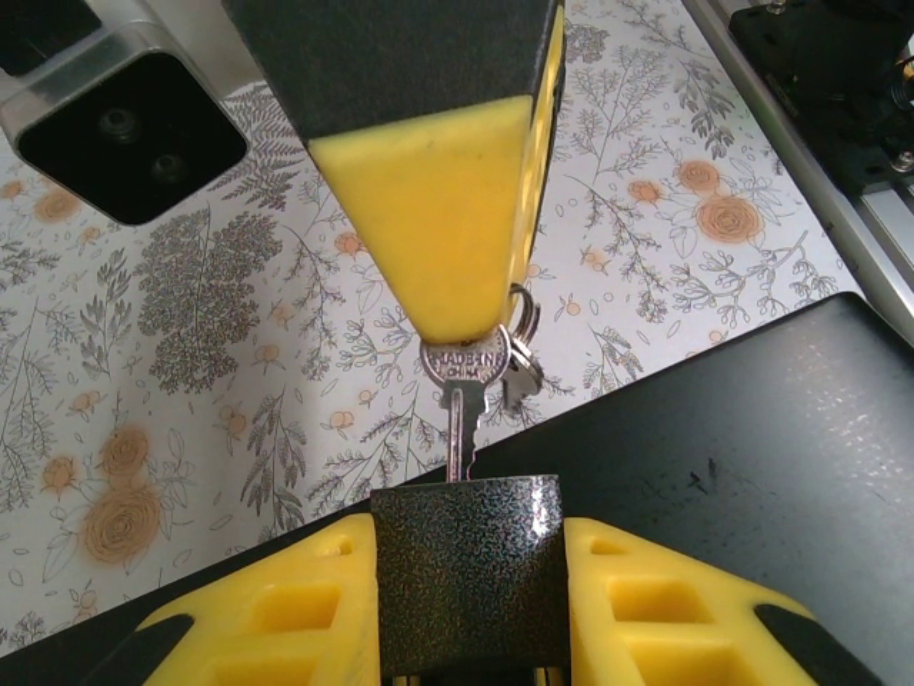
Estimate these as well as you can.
Query: Is it the key at (464, 370) or the dark speckled padlock at (471, 550) that's closer to the gripper fingers?
Result: The dark speckled padlock.
